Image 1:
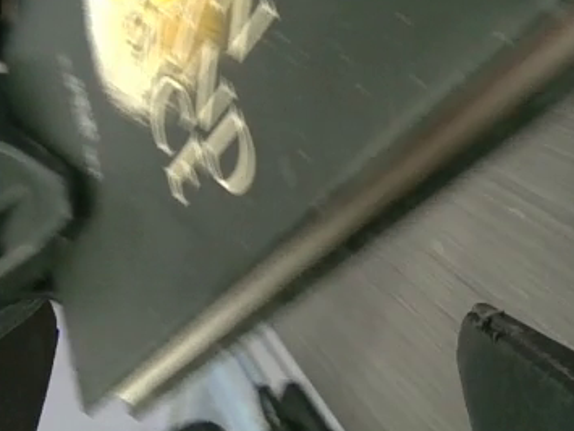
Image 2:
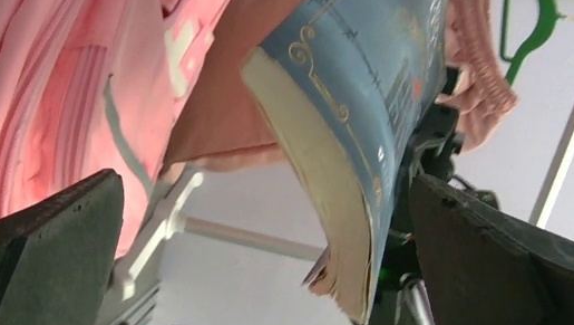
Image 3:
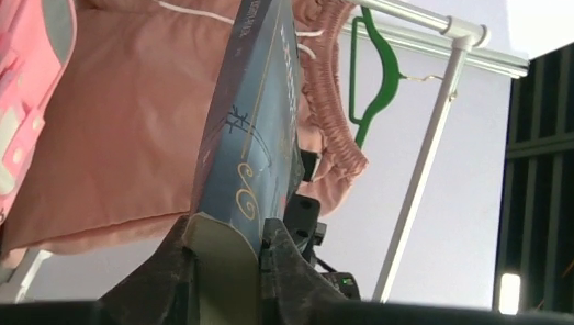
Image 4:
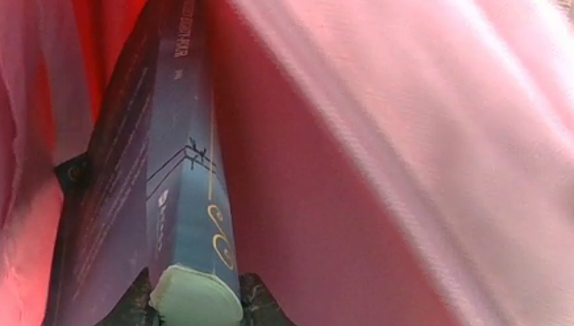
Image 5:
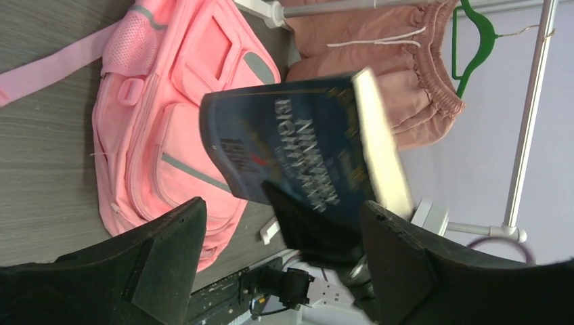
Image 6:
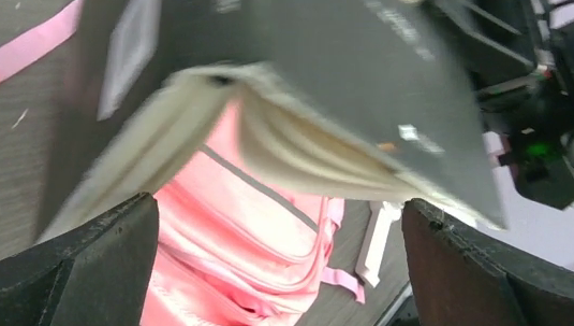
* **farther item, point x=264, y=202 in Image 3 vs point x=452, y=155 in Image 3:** point x=452, y=155 in Image 3
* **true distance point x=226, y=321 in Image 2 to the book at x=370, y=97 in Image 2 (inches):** 31.8
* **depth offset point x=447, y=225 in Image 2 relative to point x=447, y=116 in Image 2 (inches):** -8.9
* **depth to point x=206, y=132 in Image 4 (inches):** 6.0
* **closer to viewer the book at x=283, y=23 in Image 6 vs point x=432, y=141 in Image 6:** book at x=283, y=23 in Image 6
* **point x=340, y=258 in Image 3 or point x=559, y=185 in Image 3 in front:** point x=340, y=258 in Image 3
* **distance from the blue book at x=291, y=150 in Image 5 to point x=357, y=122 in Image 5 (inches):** 2.7
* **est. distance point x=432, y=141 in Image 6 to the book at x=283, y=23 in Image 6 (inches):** 2.9
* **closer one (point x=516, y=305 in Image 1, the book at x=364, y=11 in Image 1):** book at x=364, y=11 in Image 1
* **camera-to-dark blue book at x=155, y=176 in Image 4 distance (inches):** 5.6
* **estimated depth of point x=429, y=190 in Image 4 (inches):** 4.1
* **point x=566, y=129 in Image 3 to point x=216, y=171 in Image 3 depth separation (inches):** 90.4
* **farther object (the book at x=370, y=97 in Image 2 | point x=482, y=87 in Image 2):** point x=482, y=87 in Image 2
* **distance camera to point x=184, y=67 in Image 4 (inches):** 6.9
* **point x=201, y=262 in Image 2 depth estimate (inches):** 35.9
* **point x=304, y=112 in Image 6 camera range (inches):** 4.0
